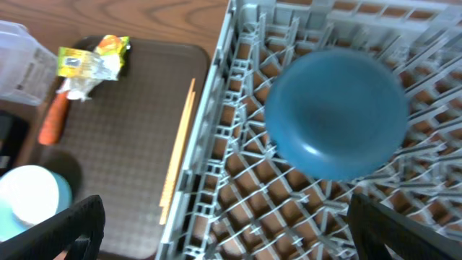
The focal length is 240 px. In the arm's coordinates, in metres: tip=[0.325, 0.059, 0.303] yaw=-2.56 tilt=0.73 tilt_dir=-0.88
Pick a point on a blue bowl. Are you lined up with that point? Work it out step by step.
Blue bowl: pixel (337, 109)
Where the gripper would land if lowered vertically: (245, 204)
Error right in the image ≈ 0.122 m
Error up in the image ≈ 0.121 m
Image right, in the arm's axes = (cos(yaw), sin(yaw)) = (cos(-2.56), sin(-2.56)) = (-0.836, -0.549)
Image up, in the arm's axes = (-sin(yaw), cos(yaw)) = (0.549, -0.836)
Move = error right × image right + error up × image up = 0.122 × (-0.836, -0.549) + 0.121 × (0.549, -0.836) = (-0.036, -0.168) m
Target = tip + move = (0.325, 0.059) + (-0.036, -0.168) = (0.289, -0.109) m
Distance to move = √((-0.036)² + (-0.168)²) = 0.172 m
Lined up (within 0.02 m)? 0.172 ≥ 0.02, so no
